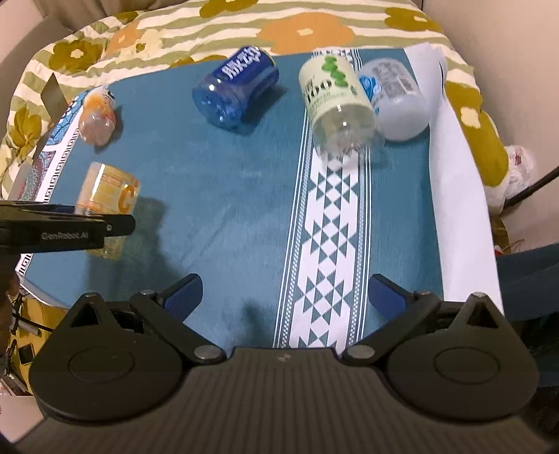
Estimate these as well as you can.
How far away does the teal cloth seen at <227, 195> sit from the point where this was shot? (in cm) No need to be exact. About 25 cm.
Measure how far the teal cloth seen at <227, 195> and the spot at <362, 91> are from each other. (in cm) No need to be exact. About 16 cm.
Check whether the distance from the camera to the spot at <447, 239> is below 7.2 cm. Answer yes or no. No.
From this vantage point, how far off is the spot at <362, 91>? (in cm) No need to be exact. About 21 cm.
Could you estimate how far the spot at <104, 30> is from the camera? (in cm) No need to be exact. About 92 cm.
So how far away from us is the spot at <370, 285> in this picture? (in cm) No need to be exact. About 13 cm.
